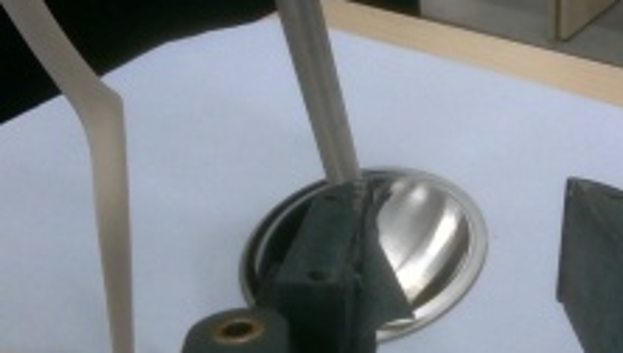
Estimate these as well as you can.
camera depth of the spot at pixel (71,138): 54.3 cm
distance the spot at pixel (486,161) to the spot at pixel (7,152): 38.9 cm
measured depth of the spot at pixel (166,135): 51.7 cm
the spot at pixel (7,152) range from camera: 54.3 cm
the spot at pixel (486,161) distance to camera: 40.7 cm
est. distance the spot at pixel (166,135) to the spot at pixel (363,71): 17.3 cm
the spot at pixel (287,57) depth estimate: 59.1 cm
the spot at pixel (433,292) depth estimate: 32.4 cm
